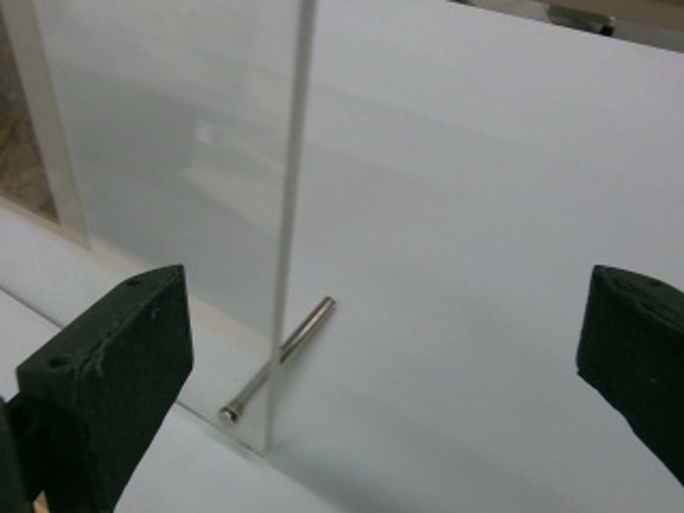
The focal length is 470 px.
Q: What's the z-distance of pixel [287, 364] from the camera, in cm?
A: It's about 18.4 centimetres away.
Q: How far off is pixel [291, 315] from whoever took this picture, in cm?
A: That's 20.0 centimetres.
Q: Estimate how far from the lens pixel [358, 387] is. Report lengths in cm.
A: The depth is 17.8 centimetres.
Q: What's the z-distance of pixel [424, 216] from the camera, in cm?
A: The depth is 24.4 centimetres.
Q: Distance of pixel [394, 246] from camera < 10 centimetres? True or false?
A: False
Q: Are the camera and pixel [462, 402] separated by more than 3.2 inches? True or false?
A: True
